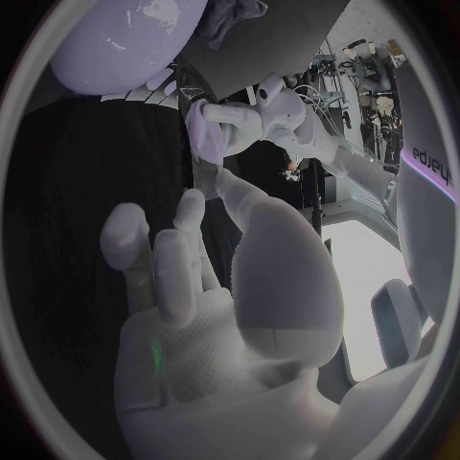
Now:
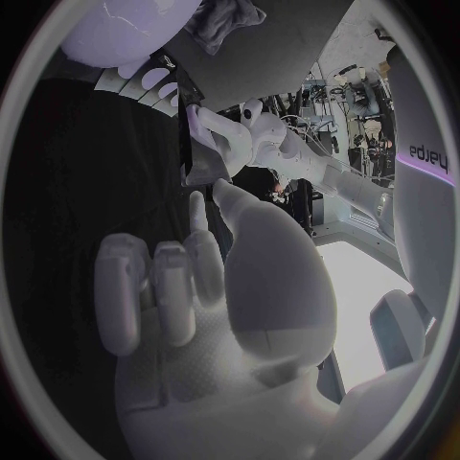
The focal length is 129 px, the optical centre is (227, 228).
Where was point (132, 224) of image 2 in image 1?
[149, 215]
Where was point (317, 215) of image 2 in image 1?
[330, 192]
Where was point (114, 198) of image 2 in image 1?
[130, 194]
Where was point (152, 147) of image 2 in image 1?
[161, 138]
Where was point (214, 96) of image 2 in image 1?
[219, 84]
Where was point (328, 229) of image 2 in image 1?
[340, 207]
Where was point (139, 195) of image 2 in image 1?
[153, 186]
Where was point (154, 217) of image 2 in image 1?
[169, 205]
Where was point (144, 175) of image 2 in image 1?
[155, 167]
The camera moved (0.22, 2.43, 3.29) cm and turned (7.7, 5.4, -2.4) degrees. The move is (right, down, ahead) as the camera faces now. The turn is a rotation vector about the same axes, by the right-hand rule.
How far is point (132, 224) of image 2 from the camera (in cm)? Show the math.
Match in image 1: (149, 215)
Lens distortion: too large to triangulate
Depth by eye ≈ 59.7 cm
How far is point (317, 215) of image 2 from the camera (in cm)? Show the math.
Match in image 1: (330, 192)
Lens distortion: too large to triangulate
Depth by eye ≈ 259.7 cm
